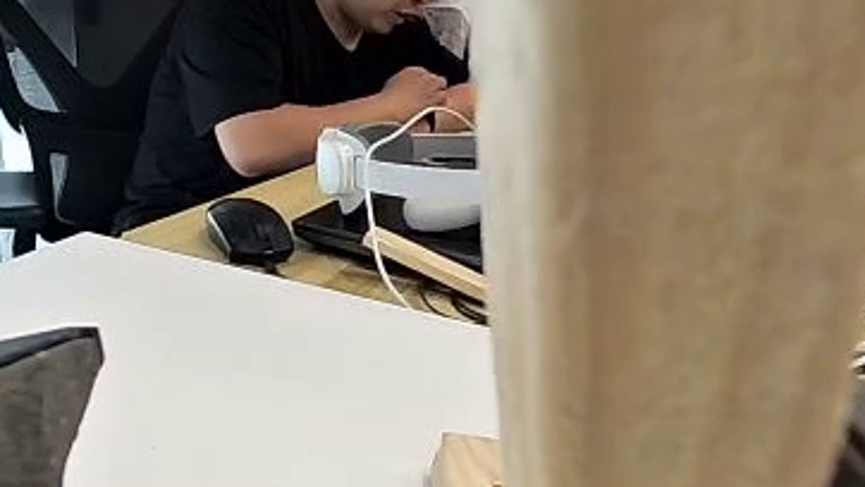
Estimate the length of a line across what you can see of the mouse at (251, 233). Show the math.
Actual size ~ 6.4 cm
Endpoints: (209, 233), (290, 233)
Size in the image = 290 - 209 = 81 px
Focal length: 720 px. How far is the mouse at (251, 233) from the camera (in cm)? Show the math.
Distance = focal length * actual size / size in the image = 720 * 6.4 / 81 = 56.9 cm
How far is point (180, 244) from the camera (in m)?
0.609
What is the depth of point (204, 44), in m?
0.968
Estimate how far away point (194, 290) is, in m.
0.505
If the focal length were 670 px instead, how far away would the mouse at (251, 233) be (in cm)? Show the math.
Distance = focal length * actual size / size in the image = 670 * 6.4 / 81 = 52.9 cm
